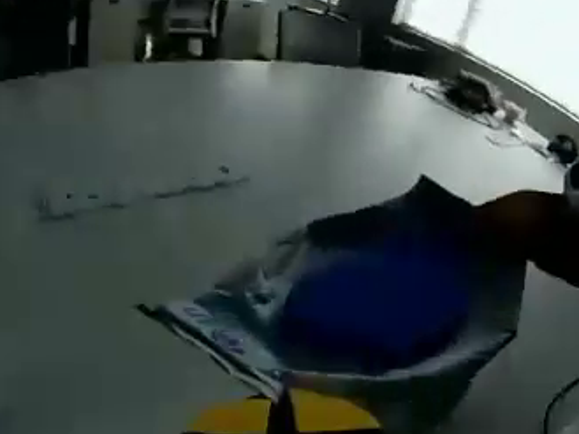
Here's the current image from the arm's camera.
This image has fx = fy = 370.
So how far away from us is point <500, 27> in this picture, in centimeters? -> Roughly 190.1 centimeters.
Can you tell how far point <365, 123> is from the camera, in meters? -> Close to 0.846 meters.
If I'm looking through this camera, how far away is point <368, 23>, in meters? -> Close to 2.681 meters.
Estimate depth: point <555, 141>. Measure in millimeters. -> It's roughly 1263 millimeters from the lens.
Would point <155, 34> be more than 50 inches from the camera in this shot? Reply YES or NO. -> YES
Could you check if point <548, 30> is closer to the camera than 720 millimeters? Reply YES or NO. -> NO
